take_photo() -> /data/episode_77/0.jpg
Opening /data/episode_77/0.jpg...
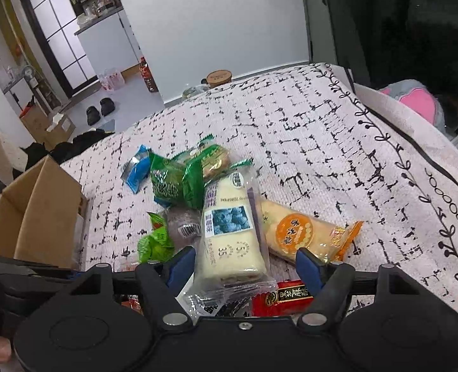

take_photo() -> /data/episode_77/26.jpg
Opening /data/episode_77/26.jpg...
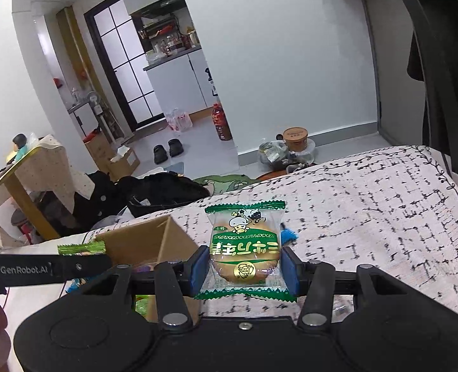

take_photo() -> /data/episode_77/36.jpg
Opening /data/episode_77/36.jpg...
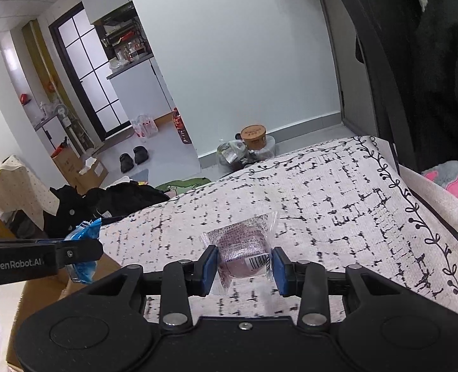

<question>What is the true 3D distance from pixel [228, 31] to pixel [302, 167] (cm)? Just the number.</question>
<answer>102.5</answer>
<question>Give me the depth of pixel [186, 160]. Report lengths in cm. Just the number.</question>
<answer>159.1</answer>
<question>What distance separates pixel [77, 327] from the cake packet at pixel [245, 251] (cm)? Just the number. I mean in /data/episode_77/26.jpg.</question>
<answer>10.3</answer>
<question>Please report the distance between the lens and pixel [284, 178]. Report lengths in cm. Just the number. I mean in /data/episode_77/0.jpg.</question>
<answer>21.8</answer>
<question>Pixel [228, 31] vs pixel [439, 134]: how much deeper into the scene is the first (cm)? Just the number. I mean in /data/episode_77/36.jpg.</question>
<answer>82.5</answer>
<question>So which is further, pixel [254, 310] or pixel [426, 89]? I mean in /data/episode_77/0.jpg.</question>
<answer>pixel [426, 89]</answer>
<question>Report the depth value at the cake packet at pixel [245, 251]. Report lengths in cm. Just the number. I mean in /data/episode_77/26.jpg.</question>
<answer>13.4</answer>
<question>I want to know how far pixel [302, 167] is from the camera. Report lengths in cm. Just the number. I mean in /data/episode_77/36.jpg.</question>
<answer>34.7</answer>
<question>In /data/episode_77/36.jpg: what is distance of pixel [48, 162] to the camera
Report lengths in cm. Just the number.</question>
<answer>143.0</answer>
